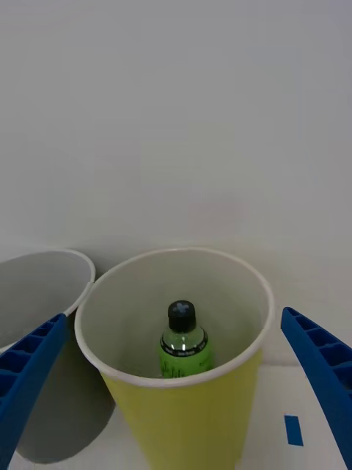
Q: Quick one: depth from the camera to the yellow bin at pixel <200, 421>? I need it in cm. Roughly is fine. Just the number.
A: 26
